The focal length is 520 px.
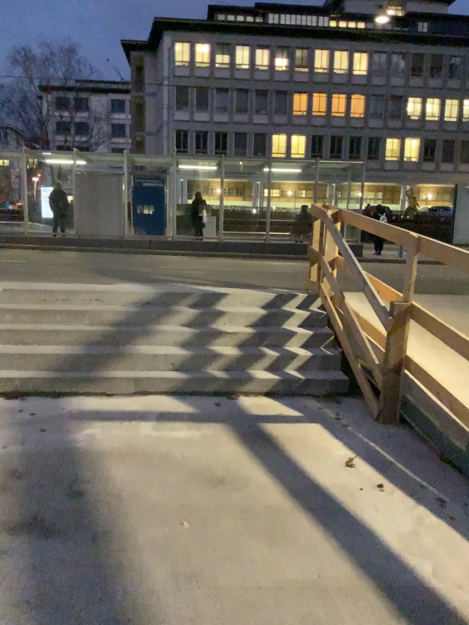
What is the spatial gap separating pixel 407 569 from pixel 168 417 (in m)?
2.32

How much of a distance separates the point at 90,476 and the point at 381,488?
5.78 ft

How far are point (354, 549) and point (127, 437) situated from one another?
1899 mm

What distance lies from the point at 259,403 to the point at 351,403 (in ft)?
2.81

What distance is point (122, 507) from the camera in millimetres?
2789

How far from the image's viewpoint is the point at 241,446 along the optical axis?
3695mm

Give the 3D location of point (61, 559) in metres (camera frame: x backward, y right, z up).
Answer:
(-2.34, -0.78, -1.15)

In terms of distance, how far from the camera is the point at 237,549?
2.45 meters

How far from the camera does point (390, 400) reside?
4168mm

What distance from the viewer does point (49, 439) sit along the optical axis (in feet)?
12.1

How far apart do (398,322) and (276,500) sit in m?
1.79

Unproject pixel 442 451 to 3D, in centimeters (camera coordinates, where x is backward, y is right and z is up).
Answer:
(-358, 144, -101)

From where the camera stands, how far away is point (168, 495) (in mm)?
2941

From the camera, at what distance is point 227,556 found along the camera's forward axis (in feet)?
7.84

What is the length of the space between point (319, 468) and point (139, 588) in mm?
1570

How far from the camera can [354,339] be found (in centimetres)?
489

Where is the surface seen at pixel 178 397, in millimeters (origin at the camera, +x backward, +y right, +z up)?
(-4719, -504, -843)

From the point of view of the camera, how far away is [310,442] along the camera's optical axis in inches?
151
